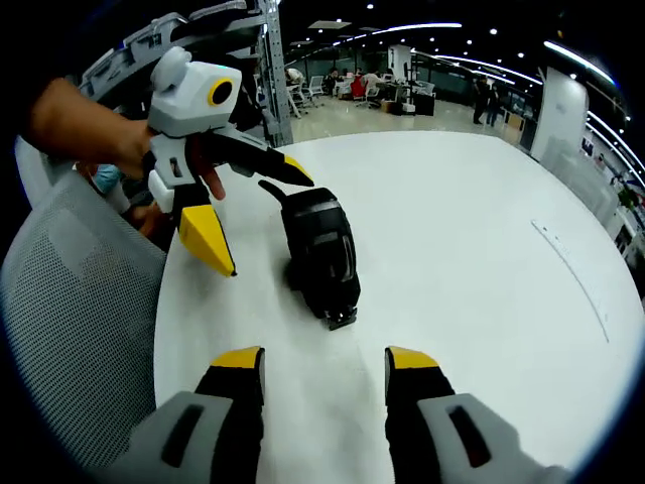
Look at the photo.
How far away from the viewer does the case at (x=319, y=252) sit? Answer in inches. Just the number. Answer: 5.7
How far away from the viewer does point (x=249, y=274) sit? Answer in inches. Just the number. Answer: 8.6
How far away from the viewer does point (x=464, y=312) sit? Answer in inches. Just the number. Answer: 6.7
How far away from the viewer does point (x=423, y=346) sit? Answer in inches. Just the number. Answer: 6.1
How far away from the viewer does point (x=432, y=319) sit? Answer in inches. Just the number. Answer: 6.7
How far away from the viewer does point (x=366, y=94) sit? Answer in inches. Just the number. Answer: 147.4
